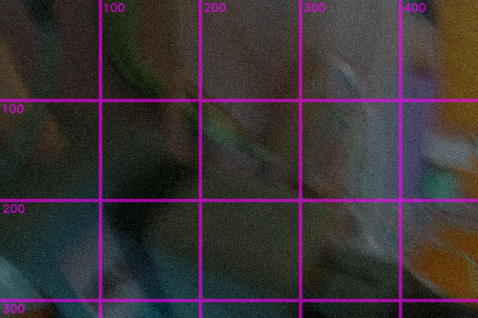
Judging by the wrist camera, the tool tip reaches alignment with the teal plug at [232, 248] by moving up.
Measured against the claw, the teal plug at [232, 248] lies right.
